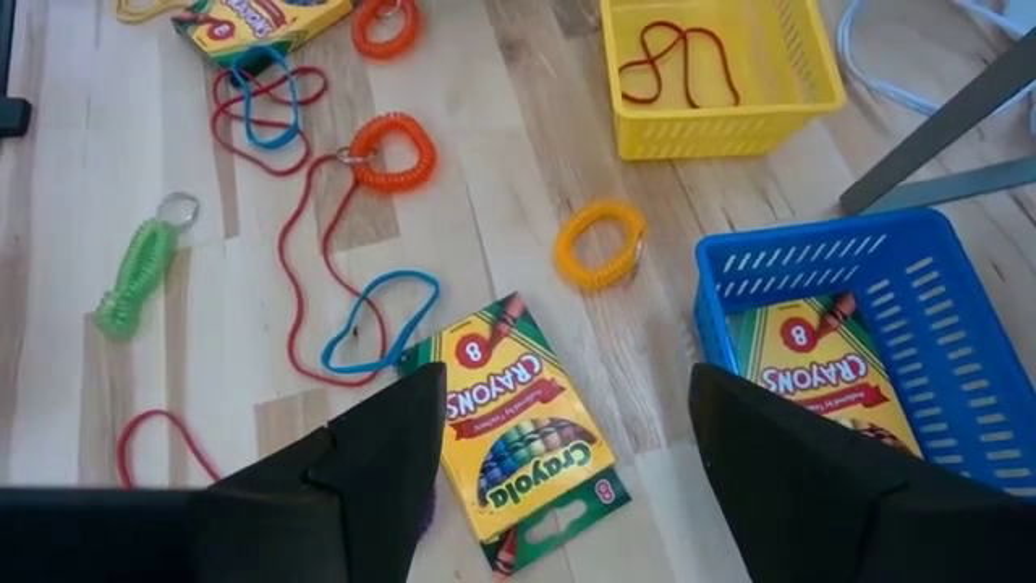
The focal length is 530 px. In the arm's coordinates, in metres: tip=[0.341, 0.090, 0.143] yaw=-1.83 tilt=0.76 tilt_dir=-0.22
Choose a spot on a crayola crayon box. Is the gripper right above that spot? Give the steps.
Crayola crayon box: pixel (526, 452)
Where the gripper would land: (552, 456)
Offset right in the image ≈ -0.012 m
Offset up in the image ≈ 0.002 m
Image right, in the arm's axes = (cos(yaw), sin(yaw)) = (cos(-1.83), sin(-1.83)) = (-0.256, -0.967)
Image up, in the arm's axes = (-sin(yaw), cos(yaw)) = (0.967, -0.256)
Move = offset right · image right + offset up · image up = -0.012 · (-0.256, -0.967) + 0.002 · (0.967, -0.256) = (0.005, 0.011) m
Target = tip + move = (0.341, 0.090) + (0.005, 0.011) = (0.346, 0.101) m
Distance to move = √(0.005² + 0.011²) = 0.012 m
Lined up (within 0.02 m)? 0.012 < 0.02, so yes
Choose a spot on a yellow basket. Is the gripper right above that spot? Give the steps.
Yellow basket: pixel (771, 31)
Where the gripper would land: (552, 456)
Offset right in the image ≈ 0.139 m
Offset up in the image ≈ 0.245 m
Image right, in the arm's axes = (cos(yaw), sin(yaw)) = (cos(-1.83), sin(-1.83)) = (-0.256, -0.967)
Image up, in the arm's axes = (-sin(yaw), cos(yaw)) = (0.967, -0.256)
Move = offset right · image right + offset up · image up = 0.139 · (-0.256, -0.967) + 0.245 · (0.967, -0.256) = (0.201, -0.197) m
Target = tip + move = (0.341, 0.090) + (0.201, -0.197) = (0.542, -0.107) m
Distance to move = √(0.201² + (-0.197)²) = 0.281 m
Lined up (within 0.02 m)? 0.281 ≥ 0.02, so no
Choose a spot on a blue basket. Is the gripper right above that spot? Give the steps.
Blue basket: pixel (891, 258)
Where the gripper would land: (552, 456)
Offset right in the image ≈ 0.162 m
Offset up in the image ≈ 0.085 m
Image right, in the arm's axes = (cos(yaw), sin(yaw)) = (cos(-1.83), sin(-1.83)) = (-0.256, -0.967)
Image up, in the arm's axes = (-sin(yaw), cos(yaw)) = (0.967, -0.256)
Move = offset right · image right + offset up · image up = 0.162 · (-0.256, -0.967) + 0.085 · (0.967, -0.256) = (0.041, -0.178) m
Target = tip + move = (0.341, 0.090) + (0.041, -0.178) = (0.382, -0.088) m
Distance to move = √(0.041² + (-0.178)²) = 0.183 m
Lined up (within 0.02 m)? 0.183 ≥ 0.02, so no
